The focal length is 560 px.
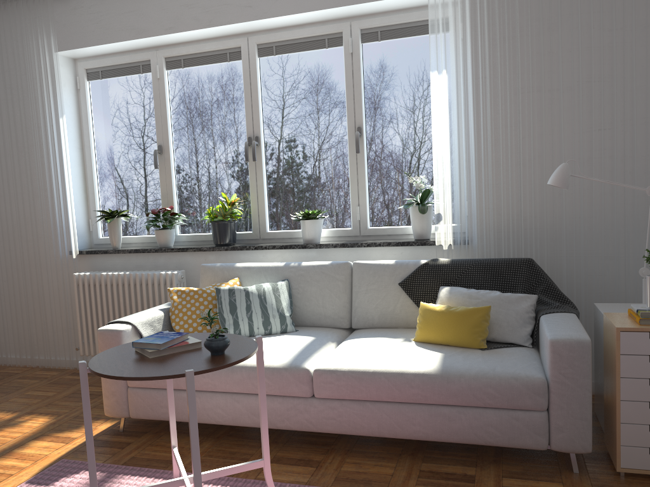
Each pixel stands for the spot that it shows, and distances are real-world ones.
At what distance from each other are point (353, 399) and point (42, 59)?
3.46 meters

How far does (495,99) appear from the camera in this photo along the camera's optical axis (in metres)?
3.29

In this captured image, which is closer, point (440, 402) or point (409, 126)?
point (440, 402)

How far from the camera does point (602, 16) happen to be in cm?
311

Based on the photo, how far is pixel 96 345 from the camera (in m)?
4.15

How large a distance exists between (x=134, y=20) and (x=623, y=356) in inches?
148

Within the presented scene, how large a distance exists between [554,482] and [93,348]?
10.7 feet

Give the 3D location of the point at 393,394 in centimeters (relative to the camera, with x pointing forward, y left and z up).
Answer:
(255, -31, -64)

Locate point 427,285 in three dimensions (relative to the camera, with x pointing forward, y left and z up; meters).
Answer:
(3.21, -0.58, -0.18)

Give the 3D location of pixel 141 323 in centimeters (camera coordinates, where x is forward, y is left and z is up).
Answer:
(312, 102, -39)

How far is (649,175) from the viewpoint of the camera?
311 cm

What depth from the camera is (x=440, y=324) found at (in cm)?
281

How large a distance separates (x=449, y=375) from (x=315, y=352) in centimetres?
72

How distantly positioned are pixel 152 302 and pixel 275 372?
161cm

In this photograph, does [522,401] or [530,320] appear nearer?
[522,401]

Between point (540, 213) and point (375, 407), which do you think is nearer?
point (375, 407)

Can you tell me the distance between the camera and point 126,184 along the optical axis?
14.8 ft

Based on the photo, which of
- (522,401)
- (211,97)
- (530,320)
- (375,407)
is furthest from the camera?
(211,97)

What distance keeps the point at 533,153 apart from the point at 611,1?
89cm

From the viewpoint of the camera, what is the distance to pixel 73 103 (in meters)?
4.45

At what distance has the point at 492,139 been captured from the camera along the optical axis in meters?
3.34

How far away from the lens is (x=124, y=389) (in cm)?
301

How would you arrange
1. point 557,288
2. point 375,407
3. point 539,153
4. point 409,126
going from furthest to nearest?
1. point 409,126
2. point 539,153
3. point 557,288
4. point 375,407
